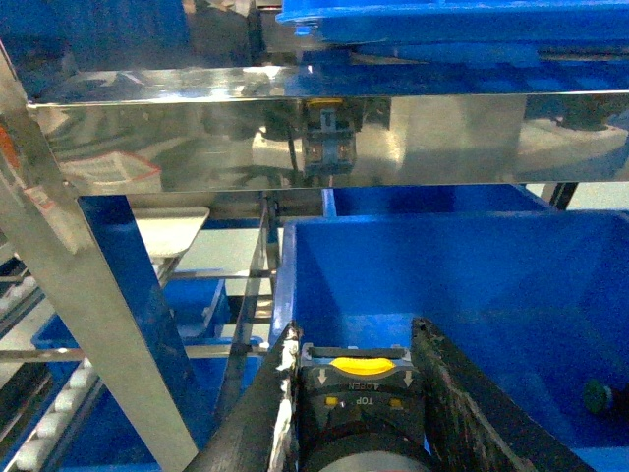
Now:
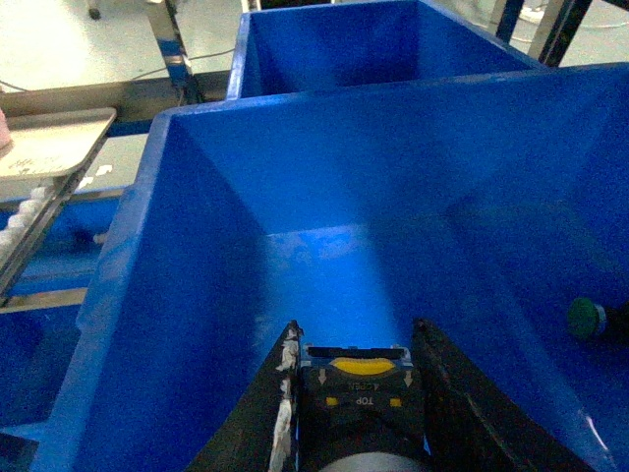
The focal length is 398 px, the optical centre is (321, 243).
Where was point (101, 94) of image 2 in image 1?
[198, 198]
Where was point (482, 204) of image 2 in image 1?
[510, 305]
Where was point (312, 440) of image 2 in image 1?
on the gripper
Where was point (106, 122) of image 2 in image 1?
[203, 218]
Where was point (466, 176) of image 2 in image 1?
[497, 282]
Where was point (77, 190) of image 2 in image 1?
[176, 269]
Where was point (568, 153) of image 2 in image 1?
[576, 271]
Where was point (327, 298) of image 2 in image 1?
hidden
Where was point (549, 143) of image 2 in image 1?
[561, 262]
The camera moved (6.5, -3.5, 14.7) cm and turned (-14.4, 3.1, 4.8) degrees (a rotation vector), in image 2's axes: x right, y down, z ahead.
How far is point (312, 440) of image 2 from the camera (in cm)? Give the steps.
In image 1: it moves with the camera, so can't triangulate
Depth ≈ 8.1 cm
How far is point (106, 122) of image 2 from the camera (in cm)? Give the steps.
In image 1: (203, 218)
Lens distortion: small
Corrected for the turn = (203, 218) rotated by (14.4, -3.1, -4.8) degrees = (167, 124)
Disparity in x = 167 - 106 = 61 px
Pixels from centre = 167 - 321 = -154 px
Depth = (focal length · move right - pixels from centre · move ahead) / disparity = (398 · 6.5 - (-154) · 14.7) / 61 = (2587 - (-2263.8)) / 61 = 4850.8 / 61 = 79.5 cm
